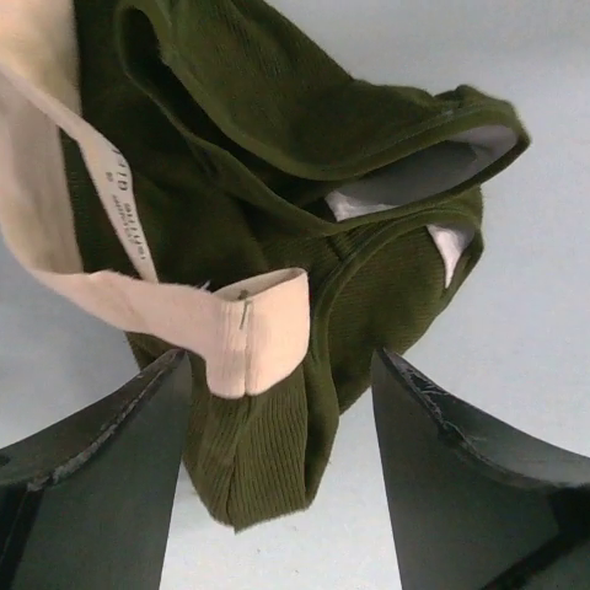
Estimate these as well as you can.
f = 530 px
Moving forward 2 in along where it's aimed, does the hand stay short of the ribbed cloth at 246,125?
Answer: yes
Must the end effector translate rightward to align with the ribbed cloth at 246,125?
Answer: no
